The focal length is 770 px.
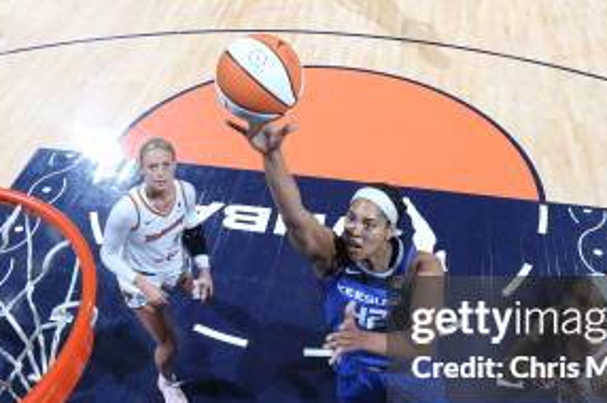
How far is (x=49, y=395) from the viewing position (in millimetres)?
2355

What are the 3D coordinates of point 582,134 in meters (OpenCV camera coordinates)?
(2.27, -0.55, 6.35)

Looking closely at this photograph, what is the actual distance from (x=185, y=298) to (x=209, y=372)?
1.96ft

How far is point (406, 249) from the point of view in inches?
124

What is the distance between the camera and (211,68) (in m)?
7.08

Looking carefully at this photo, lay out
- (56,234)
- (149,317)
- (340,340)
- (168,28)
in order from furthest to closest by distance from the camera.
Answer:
(168,28), (56,234), (149,317), (340,340)

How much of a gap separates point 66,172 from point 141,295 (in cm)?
247

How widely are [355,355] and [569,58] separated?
16.8ft

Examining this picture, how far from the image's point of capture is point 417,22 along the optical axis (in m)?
7.87

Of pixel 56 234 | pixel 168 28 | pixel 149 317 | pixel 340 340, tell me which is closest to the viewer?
pixel 340 340

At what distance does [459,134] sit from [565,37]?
226cm

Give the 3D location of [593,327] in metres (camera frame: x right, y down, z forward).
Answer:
(0.98, 0.43, 2.64)

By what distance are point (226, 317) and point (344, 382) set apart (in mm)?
1454

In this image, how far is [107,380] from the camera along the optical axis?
4326mm

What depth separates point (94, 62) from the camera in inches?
282

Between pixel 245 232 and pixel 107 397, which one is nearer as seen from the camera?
pixel 107 397

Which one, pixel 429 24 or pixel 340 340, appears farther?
pixel 429 24

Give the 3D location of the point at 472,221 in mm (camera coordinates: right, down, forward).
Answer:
(1175, 141, 5423)

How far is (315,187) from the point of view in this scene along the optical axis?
567 cm

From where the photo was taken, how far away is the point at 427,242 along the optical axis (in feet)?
16.9

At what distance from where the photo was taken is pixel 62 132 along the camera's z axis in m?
6.24

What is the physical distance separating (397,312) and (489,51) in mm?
4864
